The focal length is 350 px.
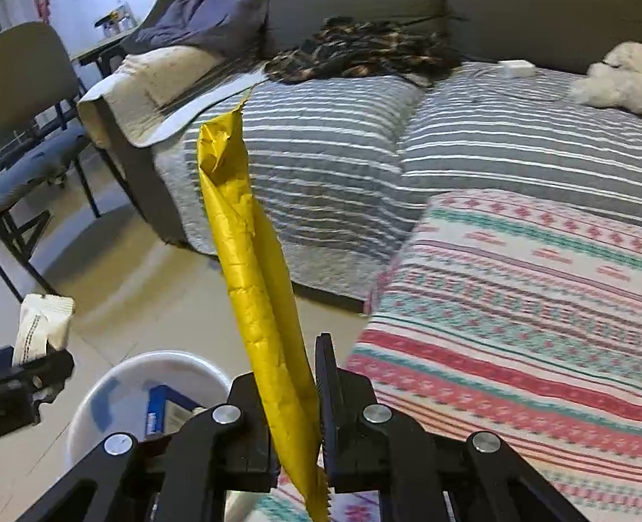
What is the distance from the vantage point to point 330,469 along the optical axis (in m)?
0.065

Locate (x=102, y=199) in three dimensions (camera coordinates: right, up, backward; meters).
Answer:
(-1.031, 0.294, -1.413)

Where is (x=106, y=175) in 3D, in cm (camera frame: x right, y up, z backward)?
(-116.7, 47.2, -162.6)

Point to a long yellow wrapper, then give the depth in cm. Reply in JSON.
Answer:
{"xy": [251, 271], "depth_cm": 7.9}

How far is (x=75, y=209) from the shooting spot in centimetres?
141.9

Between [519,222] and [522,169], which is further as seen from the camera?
[522,169]

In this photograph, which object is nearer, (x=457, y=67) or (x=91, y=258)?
(x=457, y=67)

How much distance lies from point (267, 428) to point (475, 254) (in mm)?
276

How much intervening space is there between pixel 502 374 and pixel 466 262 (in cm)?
11.5

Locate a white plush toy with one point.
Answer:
(638, 84)

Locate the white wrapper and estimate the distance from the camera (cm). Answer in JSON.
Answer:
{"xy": [38, 325], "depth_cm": 16.3}

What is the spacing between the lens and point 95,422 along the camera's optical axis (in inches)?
10.29

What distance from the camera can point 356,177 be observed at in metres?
0.459

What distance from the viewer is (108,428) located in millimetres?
277

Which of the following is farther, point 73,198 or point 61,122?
point 73,198

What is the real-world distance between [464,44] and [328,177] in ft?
1.795

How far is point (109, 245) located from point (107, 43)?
3.518 ft

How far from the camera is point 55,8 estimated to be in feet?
4.883

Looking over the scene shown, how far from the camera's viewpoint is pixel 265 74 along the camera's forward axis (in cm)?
73.6

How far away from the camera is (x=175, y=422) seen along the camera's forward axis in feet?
0.932

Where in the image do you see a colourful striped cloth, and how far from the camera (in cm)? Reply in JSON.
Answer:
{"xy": [565, 340], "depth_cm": 21.9}

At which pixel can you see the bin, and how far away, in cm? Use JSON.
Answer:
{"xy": [127, 391], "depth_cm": 29.5}
